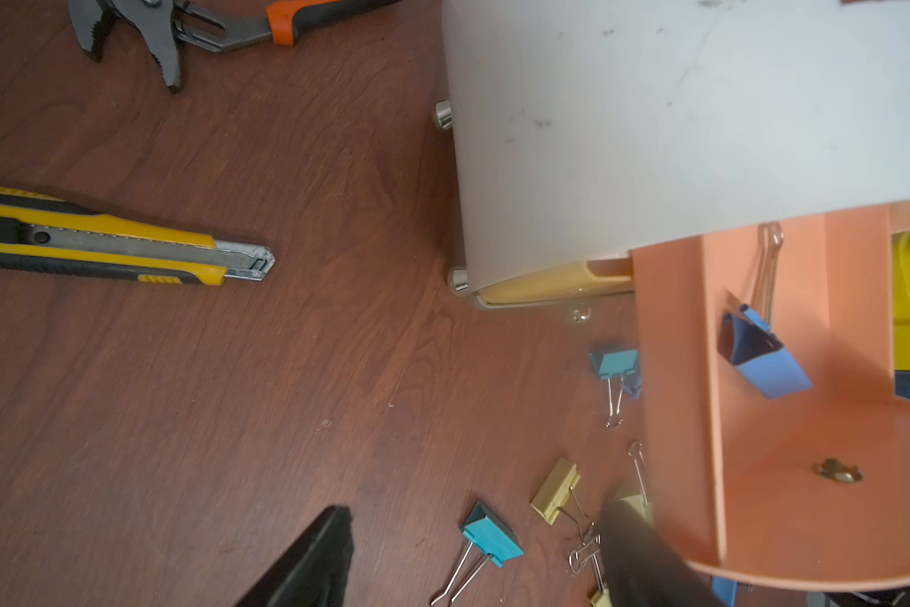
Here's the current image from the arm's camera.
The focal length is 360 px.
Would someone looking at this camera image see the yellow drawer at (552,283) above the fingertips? yes
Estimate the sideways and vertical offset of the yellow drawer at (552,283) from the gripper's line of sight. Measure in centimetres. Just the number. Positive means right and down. (+3.0, -2.9)
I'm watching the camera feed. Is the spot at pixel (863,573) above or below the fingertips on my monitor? below
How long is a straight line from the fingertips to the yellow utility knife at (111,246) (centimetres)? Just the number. 23.1
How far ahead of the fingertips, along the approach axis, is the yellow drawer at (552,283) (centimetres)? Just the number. 7.7
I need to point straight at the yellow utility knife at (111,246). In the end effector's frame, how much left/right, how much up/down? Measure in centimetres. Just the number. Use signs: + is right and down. (-19.4, -3.0)
